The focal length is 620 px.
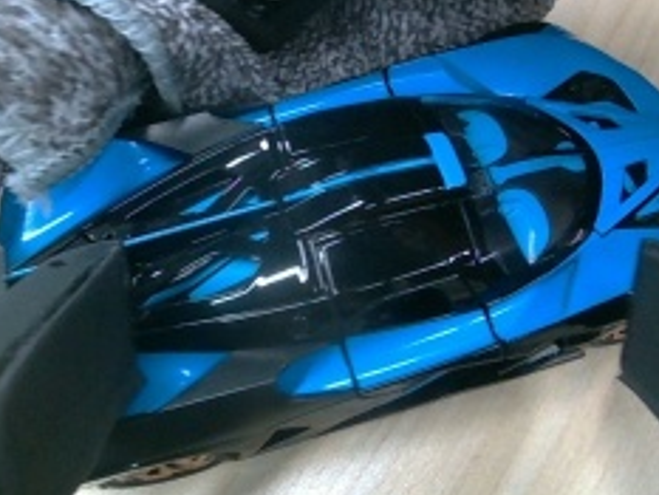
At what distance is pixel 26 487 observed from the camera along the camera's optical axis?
62 millimetres

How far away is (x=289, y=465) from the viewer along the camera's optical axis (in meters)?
0.116

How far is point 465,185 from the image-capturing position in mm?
103

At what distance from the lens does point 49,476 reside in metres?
0.066

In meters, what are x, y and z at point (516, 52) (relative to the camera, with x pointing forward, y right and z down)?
(0.126, 0.038, -0.040)

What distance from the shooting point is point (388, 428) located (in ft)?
0.391

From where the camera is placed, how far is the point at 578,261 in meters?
0.106

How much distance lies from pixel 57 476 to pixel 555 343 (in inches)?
3.06

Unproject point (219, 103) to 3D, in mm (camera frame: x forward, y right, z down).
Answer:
(120, -22, -28)

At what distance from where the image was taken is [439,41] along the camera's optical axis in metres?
0.128

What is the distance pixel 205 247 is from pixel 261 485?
1.85 inches

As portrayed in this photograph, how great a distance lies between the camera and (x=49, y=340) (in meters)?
0.067

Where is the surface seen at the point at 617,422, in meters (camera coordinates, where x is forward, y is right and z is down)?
(0.119, 0.055, 0.034)

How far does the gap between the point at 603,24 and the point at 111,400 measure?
15.5cm

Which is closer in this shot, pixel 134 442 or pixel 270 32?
pixel 134 442

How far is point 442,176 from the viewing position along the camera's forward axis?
10.3 cm

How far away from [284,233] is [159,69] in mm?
38

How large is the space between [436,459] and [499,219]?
0.154 ft

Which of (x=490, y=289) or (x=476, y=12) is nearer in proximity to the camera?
(x=490, y=289)

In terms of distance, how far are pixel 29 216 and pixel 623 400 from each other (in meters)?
0.117

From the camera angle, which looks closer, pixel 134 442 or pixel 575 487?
pixel 134 442
